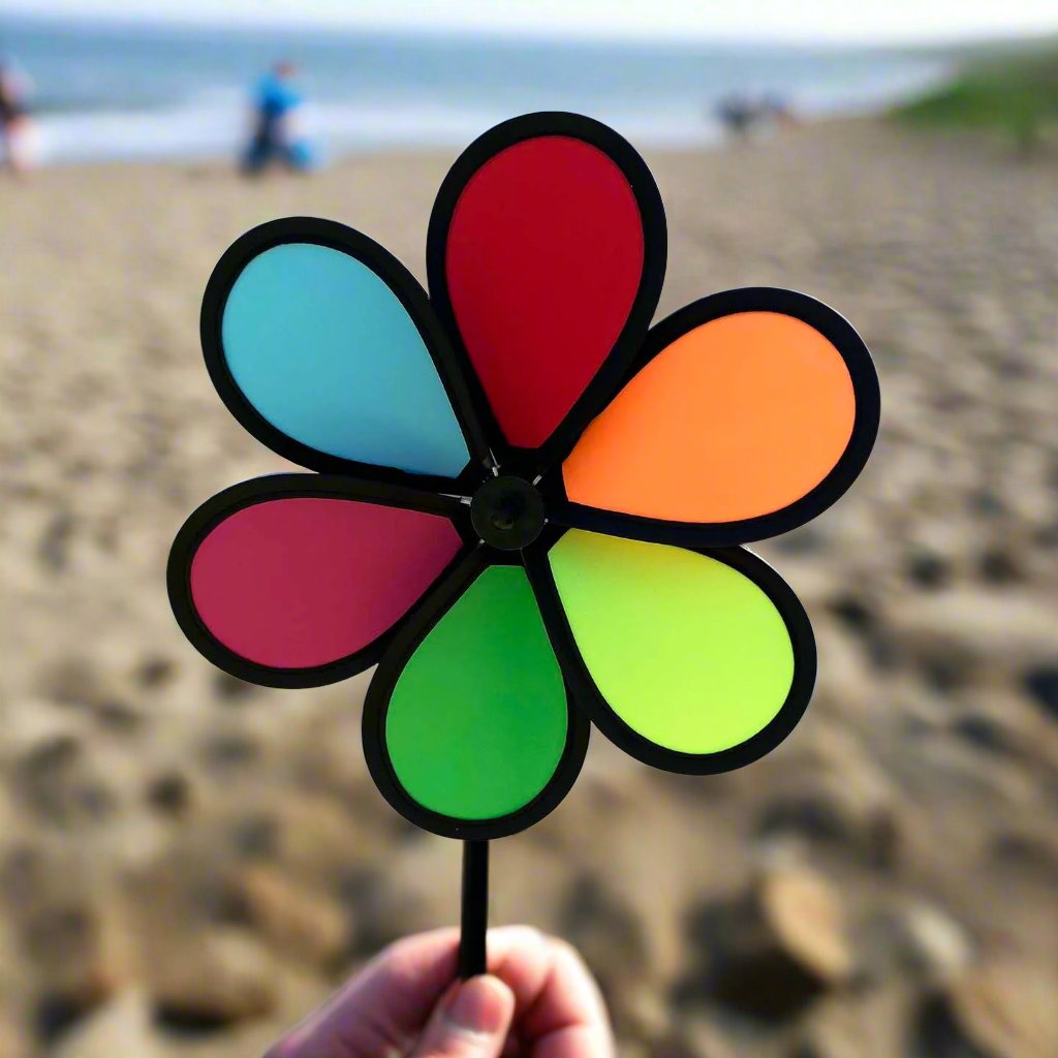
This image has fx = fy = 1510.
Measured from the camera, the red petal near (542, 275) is 42 cm away.
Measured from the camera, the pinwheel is 42 cm away.
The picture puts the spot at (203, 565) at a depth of 43 cm.
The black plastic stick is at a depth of 47 cm.
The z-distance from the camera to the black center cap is 42 cm.
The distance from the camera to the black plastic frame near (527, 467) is 44 cm.
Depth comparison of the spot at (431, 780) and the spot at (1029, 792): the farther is the spot at (1029, 792).
